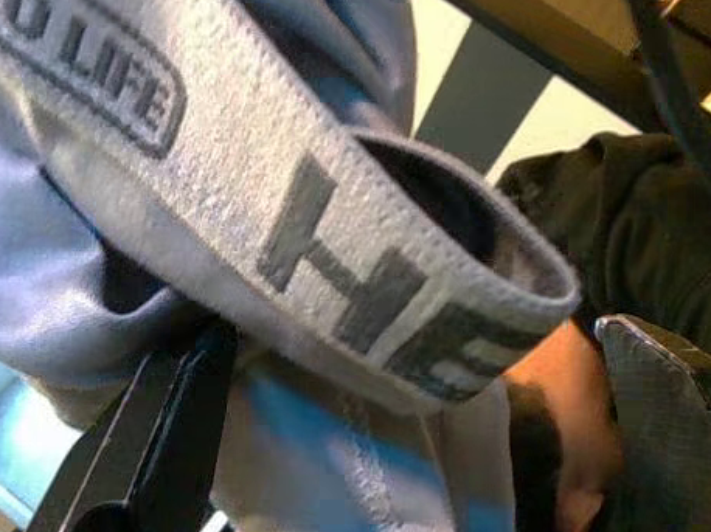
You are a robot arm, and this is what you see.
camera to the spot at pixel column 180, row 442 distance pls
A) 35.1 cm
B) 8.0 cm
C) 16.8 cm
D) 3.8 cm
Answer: B) 8.0 cm
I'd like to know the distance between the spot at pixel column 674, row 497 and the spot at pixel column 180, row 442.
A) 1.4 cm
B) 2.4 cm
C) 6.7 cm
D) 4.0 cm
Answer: C) 6.7 cm
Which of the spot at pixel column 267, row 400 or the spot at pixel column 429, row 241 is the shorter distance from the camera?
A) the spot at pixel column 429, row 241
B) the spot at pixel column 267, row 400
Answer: A) the spot at pixel column 429, row 241
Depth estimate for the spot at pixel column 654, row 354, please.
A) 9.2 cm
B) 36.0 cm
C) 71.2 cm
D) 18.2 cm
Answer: A) 9.2 cm
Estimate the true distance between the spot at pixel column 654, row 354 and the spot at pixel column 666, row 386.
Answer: 0.5 cm
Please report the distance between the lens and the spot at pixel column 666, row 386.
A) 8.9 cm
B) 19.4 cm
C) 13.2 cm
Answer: A) 8.9 cm
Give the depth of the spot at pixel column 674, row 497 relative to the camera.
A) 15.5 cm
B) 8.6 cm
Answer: B) 8.6 cm
